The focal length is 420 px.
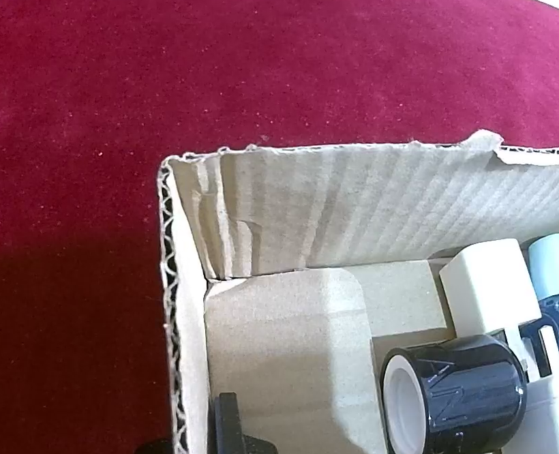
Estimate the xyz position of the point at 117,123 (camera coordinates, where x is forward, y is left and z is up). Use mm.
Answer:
(183, 73, 51)

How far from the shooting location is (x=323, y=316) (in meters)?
0.140

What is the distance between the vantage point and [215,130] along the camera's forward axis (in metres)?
0.182

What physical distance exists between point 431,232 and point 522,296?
0.129ft

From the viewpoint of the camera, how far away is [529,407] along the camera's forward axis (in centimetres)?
10.7

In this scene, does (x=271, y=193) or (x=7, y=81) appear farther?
(x=7, y=81)

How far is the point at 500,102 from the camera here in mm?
210

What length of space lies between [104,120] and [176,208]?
0.121 meters

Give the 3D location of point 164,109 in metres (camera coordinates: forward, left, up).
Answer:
(0.188, 0.052, 0.056)

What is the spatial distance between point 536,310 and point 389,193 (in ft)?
0.228

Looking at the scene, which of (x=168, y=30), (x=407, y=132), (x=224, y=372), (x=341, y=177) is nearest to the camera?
(x=341, y=177)

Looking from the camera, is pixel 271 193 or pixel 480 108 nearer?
pixel 271 193

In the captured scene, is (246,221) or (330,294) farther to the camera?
(330,294)

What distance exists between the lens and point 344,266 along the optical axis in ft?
0.482

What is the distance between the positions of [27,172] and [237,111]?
100mm

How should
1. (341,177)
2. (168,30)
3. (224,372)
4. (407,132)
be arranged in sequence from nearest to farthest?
(341,177) → (224,372) → (407,132) → (168,30)

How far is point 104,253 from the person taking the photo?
147 mm

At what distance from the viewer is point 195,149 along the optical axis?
0.176 m

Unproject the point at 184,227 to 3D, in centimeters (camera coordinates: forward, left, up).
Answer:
(9.7, 2.2, 0.0)

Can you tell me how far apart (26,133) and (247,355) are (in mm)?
153

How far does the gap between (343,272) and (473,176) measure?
59 millimetres

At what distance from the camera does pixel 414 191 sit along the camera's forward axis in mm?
110

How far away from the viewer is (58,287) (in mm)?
139
